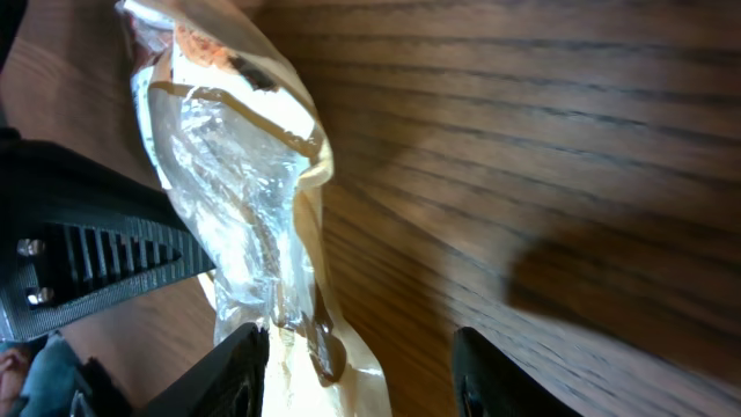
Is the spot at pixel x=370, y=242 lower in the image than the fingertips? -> no
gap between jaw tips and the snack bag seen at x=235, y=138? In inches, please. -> 3 inches
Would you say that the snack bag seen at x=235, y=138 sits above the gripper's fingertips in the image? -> yes
